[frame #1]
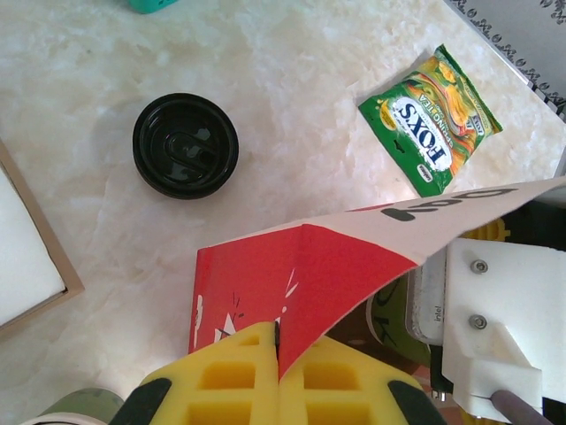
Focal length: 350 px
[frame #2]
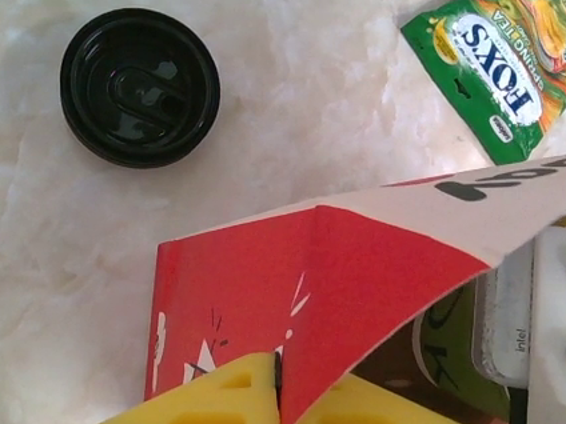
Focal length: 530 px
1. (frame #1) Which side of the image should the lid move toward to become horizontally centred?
Right
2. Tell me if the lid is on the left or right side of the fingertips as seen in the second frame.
Left
